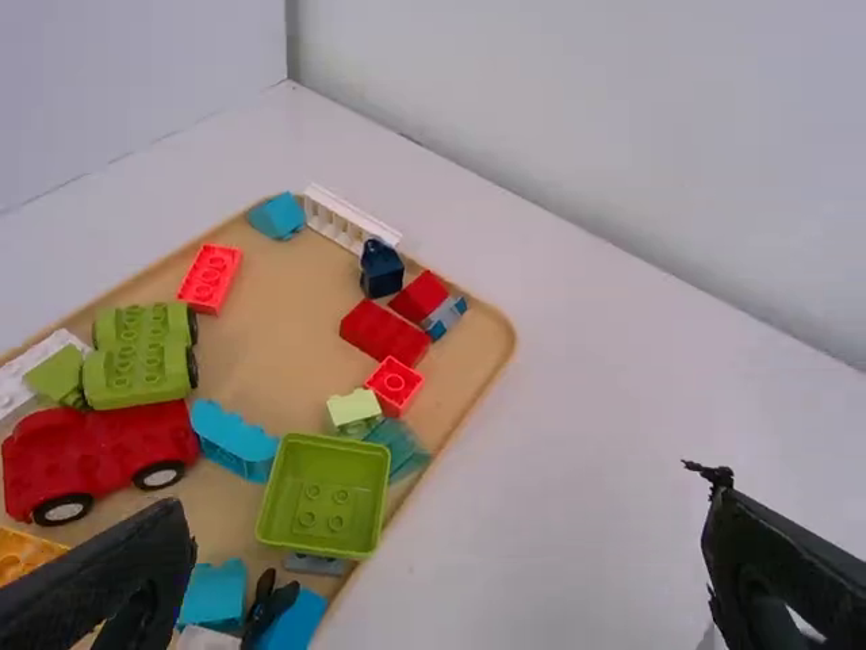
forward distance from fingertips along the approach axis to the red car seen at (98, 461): 16.1 cm
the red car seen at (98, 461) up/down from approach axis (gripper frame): Down 12.2 cm
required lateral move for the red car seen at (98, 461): Left
